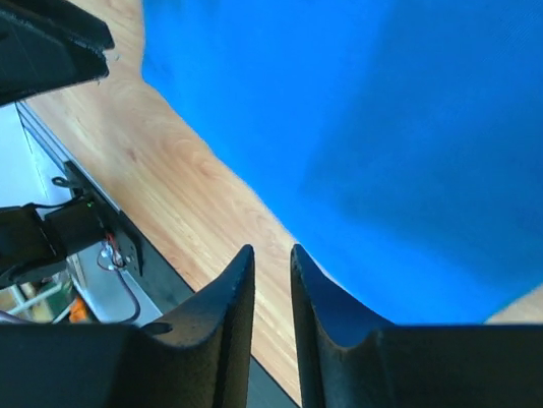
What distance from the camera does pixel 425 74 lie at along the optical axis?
0.410 feet

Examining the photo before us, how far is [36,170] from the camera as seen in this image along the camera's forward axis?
773 millimetres

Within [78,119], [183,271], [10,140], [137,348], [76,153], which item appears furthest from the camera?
[10,140]

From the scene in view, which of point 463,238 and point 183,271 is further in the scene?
point 183,271

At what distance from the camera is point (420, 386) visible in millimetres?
31

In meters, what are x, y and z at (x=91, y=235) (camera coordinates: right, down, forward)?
(-0.234, 0.041, 0.511)

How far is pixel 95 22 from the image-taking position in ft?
0.609

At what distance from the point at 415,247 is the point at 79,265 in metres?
0.828

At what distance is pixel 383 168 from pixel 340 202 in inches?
1.17

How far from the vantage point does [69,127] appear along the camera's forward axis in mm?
510

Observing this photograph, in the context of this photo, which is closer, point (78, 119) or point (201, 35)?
point (201, 35)

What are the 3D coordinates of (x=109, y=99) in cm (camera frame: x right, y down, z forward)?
(-15.5, -10.0, 37.6)

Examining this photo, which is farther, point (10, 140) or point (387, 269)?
point (10, 140)

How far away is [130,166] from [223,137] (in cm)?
22.6

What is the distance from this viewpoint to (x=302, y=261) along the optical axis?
12.3 centimetres

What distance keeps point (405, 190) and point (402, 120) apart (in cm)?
2.7

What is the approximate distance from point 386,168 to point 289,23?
68 millimetres

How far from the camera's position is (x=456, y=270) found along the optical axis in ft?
0.484

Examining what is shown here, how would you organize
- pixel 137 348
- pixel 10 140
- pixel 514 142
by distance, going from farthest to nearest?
pixel 10 140 > pixel 514 142 > pixel 137 348

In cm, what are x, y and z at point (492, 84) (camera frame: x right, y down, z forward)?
(6.5, -3.5, 11.3)

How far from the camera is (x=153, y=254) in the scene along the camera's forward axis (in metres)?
0.468

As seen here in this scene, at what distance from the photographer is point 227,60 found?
7.37 inches

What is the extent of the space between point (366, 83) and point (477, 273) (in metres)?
0.080
